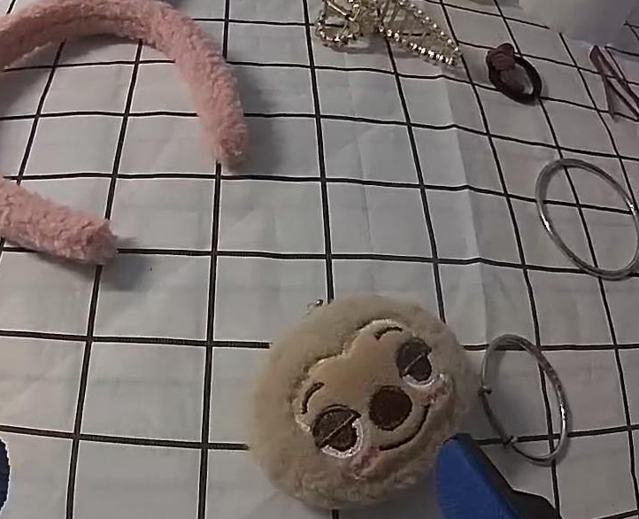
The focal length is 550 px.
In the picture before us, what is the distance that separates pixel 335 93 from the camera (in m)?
0.273

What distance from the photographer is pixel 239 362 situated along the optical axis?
0.652ft

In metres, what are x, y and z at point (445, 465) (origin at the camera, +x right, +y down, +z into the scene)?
(0.029, 0.044, 0.110)

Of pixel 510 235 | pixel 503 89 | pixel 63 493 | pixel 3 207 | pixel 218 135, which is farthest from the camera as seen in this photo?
pixel 503 89

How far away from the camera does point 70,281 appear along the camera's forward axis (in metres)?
0.202

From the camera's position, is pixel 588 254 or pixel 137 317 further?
pixel 588 254

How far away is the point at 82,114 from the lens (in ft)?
0.801

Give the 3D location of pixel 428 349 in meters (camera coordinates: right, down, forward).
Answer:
(0.036, 0.028, 0.171)

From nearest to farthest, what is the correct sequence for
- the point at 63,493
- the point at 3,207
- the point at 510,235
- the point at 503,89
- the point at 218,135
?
1. the point at 63,493
2. the point at 3,207
3. the point at 218,135
4. the point at 510,235
5. the point at 503,89

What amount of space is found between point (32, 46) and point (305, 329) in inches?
8.75

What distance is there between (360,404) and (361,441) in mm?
11

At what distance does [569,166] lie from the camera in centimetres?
28.0

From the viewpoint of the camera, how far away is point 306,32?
0.973 feet

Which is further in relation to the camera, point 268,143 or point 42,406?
point 268,143

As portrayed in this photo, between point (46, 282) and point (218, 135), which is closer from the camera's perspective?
point (46, 282)

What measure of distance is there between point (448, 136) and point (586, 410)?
0.485ft

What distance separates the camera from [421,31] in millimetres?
287

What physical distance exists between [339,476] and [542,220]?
17.0cm

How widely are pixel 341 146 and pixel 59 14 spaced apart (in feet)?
0.541

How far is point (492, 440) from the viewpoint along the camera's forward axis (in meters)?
0.199

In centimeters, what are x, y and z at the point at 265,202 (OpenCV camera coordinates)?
(-2.3, -2.5, 23.4)

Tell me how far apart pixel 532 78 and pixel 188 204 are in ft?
0.740

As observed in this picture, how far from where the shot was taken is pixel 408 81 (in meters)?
0.288
